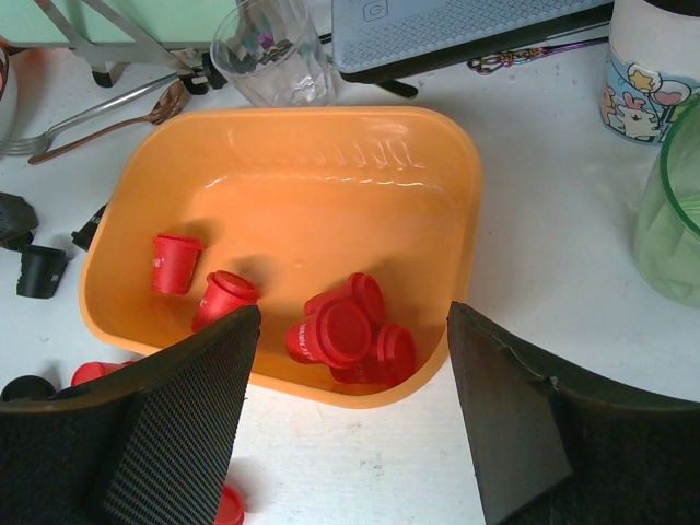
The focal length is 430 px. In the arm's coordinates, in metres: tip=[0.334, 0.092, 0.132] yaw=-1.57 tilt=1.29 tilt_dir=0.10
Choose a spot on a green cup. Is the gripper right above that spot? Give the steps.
Green cup: pixel (667, 237)
Spot straight below the gripper: (403, 363)
Offset right in the image ≈ 0.124 m
Offset up in the image ≈ 0.037 m
Image right, in the arm's axes = (cos(yaw), sin(yaw)) = (cos(-1.57), sin(-1.57)) = (0.001, -1.000)
Image up, in the arm's axes = (-sin(yaw), cos(yaw)) = (1.000, 0.001)
Move = offset right × image right + offset up × image up = 0.124 × (0.001, -1.000) + 0.037 × (1.000, 0.001) = (0.037, -0.124) m
Target = tip + move = (0.334, 0.092) + (0.037, -0.124) = (0.371, -0.032) m
Distance to move = √(0.037² + (-0.124)²) = 0.129 m
Lined up (within 0.02 m)? 0.129 ≥ 0.02, so no
